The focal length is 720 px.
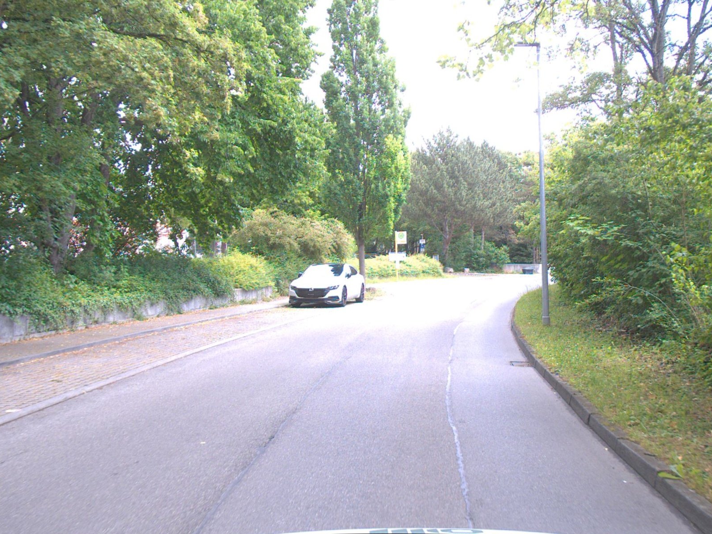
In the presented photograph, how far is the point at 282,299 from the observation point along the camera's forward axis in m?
28.0

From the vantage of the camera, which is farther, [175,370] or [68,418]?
[175,370]

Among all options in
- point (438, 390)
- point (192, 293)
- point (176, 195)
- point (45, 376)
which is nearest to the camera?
point (438, 390)

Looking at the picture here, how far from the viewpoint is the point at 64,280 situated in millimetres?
17879

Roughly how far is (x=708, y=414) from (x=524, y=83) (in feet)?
18.1

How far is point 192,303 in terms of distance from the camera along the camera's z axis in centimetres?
2086

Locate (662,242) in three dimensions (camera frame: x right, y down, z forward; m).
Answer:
(5.42, -0.41, 12.47)

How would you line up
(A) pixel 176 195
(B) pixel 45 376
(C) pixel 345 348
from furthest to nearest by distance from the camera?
(A) pixel 176 195
(C) pixel 345 348
(B) pixel 45 376

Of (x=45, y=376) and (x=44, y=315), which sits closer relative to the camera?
(x=45, y=376)

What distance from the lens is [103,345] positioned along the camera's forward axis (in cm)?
1303

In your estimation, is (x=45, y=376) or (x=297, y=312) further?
(x=297, y=312)

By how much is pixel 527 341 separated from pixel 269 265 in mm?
18234

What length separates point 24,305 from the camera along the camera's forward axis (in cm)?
1342

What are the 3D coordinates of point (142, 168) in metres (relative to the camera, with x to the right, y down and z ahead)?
(-6.55, -2.86, 22.33)

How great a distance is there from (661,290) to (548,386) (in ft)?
10.9

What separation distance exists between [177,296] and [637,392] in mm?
14722

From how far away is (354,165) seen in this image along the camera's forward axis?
29.7 meters

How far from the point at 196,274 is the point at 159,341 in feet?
25.7

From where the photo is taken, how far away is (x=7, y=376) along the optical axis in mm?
9409

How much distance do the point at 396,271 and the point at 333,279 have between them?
87.2ft

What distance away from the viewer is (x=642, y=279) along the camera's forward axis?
12.5m

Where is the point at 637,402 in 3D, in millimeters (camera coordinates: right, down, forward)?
(2792, 1288, 7022)

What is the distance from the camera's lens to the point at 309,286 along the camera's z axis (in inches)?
934
